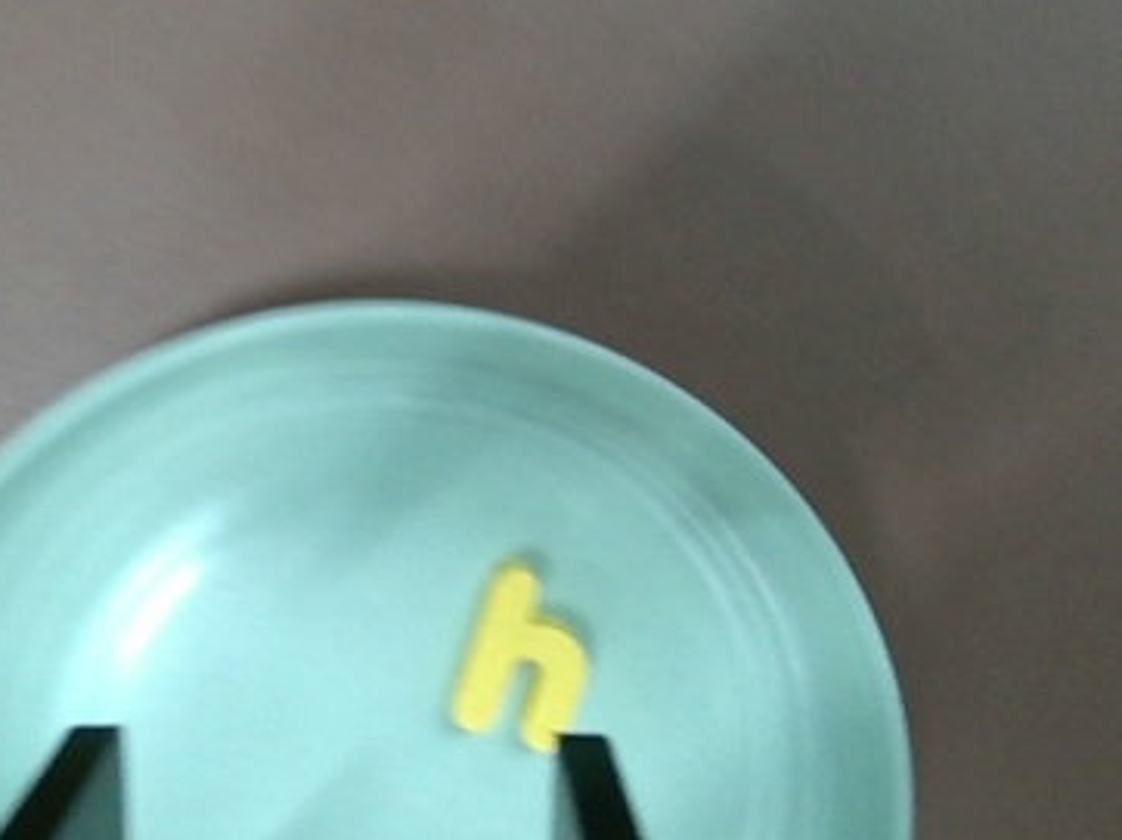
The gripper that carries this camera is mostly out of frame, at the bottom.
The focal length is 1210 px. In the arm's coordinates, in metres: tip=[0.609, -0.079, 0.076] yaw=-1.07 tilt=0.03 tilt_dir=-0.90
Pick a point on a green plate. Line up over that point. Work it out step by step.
Green plate: pixel (295, 540)
Spot straight below the gripper: (350, 648)
Gap right in the picture ≈ -0.010 m
Gap up in the picture ≈ 0.023 m
Picture right, in the arm's axes = (cos(yaw), sin(yaw)) = (cos(-1.07), sin(-1.07)) = (0.480, -0.877)
Picture up, in the arm's axes = (-sin(yaw), cos(yaw)) = (0.877, 0.480)
Move = gap right × picture right + gap up × picture up = -0.010 × (0.480, -0.877) + 0.023 × (0.877, 0.480) = (0.015, 0.020) m
Target = tip + move = (0.609, -0.079) + (0.015, 0.020) = (0.624, -0.059) m
Length of the move = √(0.015² + 0.020²) = 0.025 m
Lined up before moving (within 0.02 m)? 0.025 ≥ 0.02, so no
